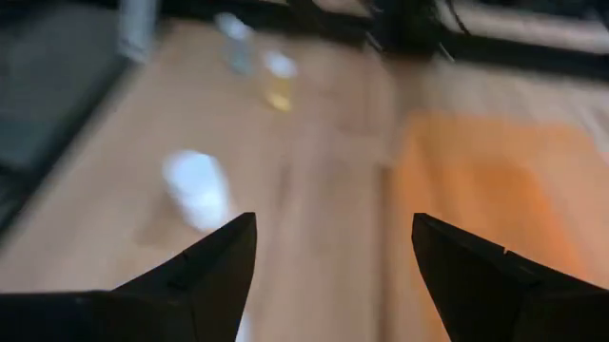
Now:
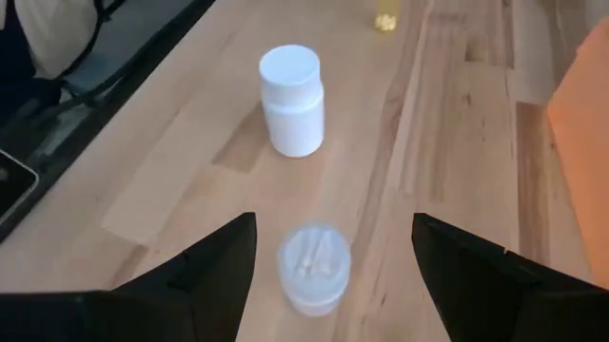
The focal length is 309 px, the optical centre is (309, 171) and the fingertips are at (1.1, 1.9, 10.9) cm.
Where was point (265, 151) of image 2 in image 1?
[178, 229]
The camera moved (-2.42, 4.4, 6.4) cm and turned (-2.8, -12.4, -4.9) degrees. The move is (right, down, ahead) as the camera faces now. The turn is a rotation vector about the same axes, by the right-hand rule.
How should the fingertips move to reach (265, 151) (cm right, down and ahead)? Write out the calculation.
In image 1: (178, 229)
Lens distortion: small
Without the rotation = (178, 229) rotated by (2.8, 12.4, 4.9) degrees = (248, 202)
Disparity in y = 202 - 151 = 51 px
Pixels from centre = 202 - 171 = 31 px
Depth = (focal length * move down - pixels from centre * move ahead) / disparity = (309 * 4.4 - 31 * 6.4) / 51 = (1359.6 - 198.4) / 51 = 1161.2 / 51 = 22.8 cm
Right of the camera = (x - centre x) * depth / focal length = (265 - 309) * 22.8 / 309 = -3.2 cm
Down from the camera = (y - centre y) * depth / focal length = (151 - 171) * 22.8 / 309 = -1.5 cm
From the fingertips = (right, down, depth) - fingertips = (-3.2, -1.5, 22.8) - (1.1, 1.9, 10.9) = (-4.3, -3.4, 11.9) cm
Between the fingers? no
